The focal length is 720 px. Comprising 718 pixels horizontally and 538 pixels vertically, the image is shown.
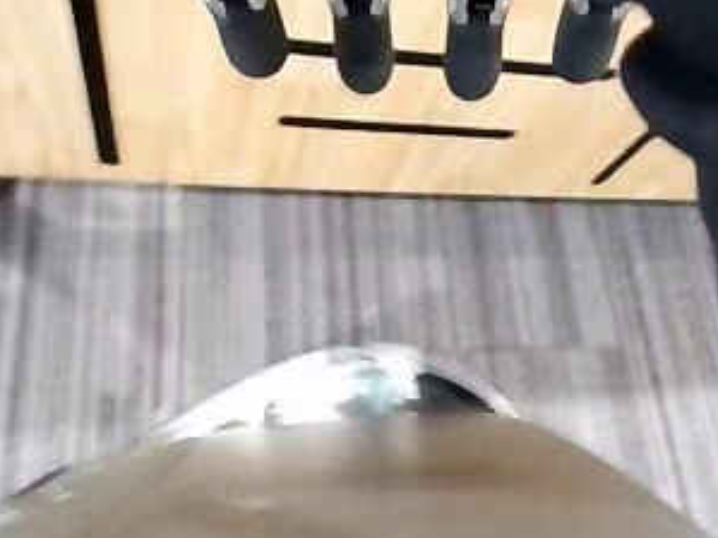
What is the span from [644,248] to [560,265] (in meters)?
0.118

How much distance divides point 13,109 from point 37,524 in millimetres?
495

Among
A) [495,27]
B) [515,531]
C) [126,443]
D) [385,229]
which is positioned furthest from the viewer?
[385,229]

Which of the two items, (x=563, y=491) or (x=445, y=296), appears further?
(x=445, y=296)

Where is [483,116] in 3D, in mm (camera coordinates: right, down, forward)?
(113, -137, 644)

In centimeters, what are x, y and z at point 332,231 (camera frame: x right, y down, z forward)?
(-2.7, -4.1, 81.0)

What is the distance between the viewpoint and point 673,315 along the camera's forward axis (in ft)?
2.737

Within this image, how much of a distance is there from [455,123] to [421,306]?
0.224 m

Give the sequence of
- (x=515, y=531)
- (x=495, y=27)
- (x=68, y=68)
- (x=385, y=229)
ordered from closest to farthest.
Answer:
(x=515, y=531), (x=495, y=27), (x=68, y=68), (x=385, y=229)

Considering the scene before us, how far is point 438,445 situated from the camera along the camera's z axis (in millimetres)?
186

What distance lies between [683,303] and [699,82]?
859 mm

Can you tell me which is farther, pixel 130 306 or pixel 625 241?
pixel 625 241

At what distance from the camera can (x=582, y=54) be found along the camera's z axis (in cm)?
15.4

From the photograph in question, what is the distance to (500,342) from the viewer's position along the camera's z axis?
793 mm

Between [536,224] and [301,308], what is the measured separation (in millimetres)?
300

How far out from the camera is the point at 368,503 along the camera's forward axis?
0.159m

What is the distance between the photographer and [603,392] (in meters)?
0.788

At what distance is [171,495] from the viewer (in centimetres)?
16.8

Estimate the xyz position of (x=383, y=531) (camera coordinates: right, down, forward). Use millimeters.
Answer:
(5, 52, 143)

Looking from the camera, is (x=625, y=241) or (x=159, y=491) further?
(x=625, y=241)

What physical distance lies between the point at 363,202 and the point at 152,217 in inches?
8.84

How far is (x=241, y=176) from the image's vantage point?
70.4cm

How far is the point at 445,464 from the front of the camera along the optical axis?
0.174 metres
